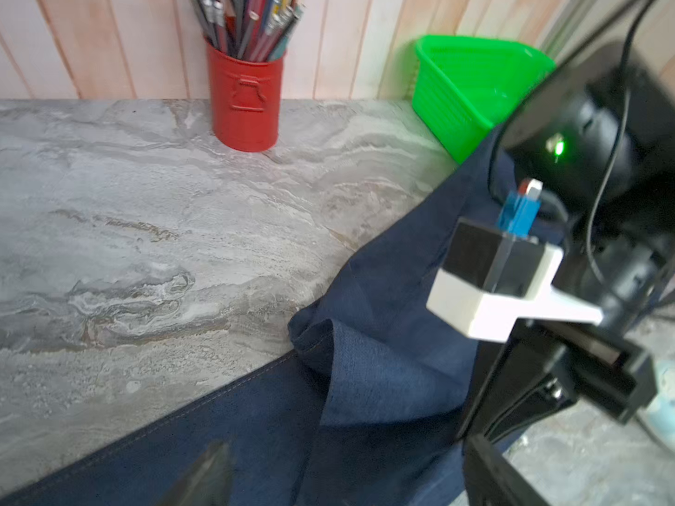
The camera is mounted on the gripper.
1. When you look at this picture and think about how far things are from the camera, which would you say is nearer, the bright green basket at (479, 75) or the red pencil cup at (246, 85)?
The red pencil cup.
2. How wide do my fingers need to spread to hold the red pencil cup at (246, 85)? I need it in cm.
About 8.4 cm.
